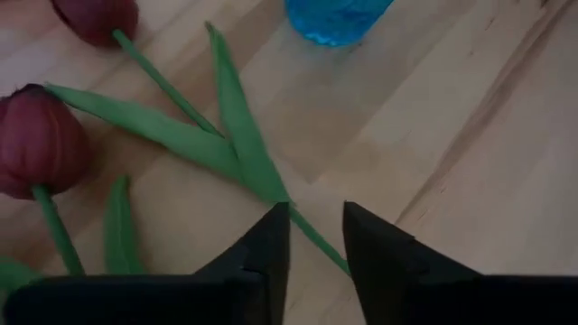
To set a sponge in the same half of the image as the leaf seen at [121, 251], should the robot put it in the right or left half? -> Left
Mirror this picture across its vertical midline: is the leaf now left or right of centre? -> Right
